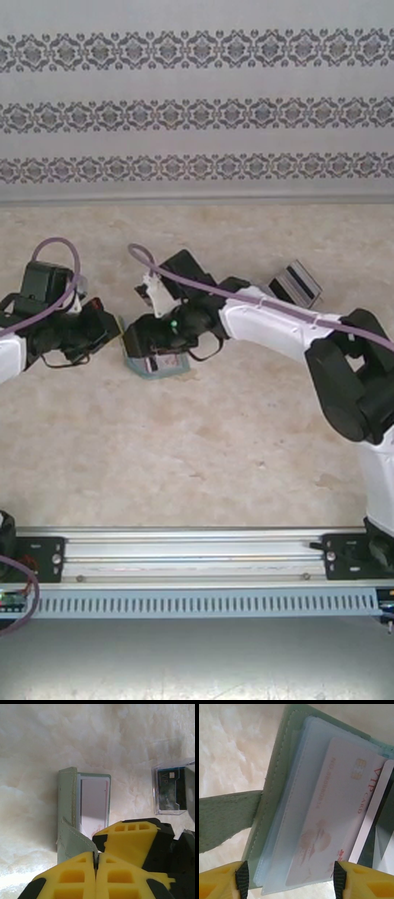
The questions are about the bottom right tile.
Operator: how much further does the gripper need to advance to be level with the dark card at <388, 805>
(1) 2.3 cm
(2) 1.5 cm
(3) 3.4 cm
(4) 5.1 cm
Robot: 3
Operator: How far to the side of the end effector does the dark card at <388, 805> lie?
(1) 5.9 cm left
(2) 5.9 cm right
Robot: 2
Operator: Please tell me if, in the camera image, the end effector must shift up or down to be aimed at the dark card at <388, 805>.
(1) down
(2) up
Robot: 2
